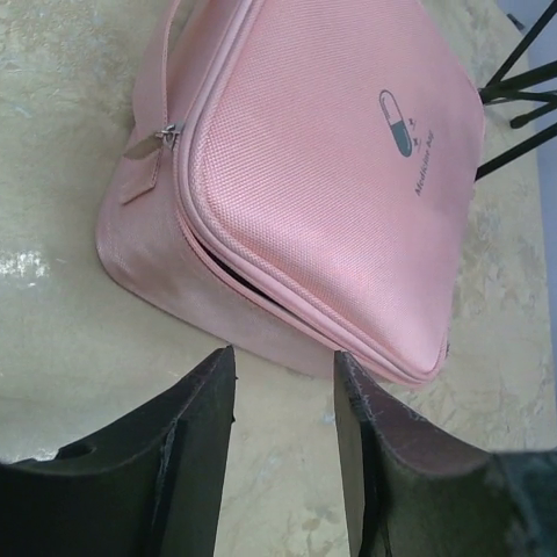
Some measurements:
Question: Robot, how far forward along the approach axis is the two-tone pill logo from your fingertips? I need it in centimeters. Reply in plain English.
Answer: Roughly 17.1cm.

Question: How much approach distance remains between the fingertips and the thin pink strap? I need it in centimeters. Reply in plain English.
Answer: About 10.3cm along the axis.

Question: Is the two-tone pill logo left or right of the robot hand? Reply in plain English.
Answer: The answer is right.

